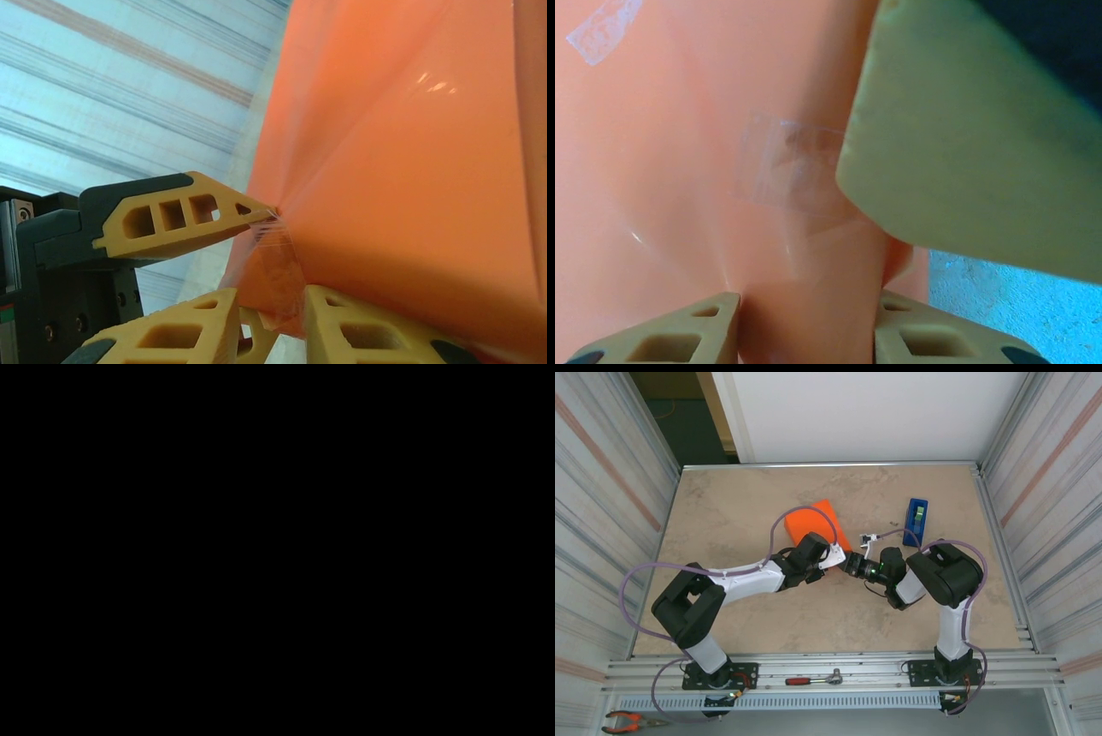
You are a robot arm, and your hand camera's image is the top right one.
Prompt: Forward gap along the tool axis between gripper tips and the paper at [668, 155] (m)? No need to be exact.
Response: 0.03 m ahead.

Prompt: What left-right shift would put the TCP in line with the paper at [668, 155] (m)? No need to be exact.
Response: Something like 0.04 m left.

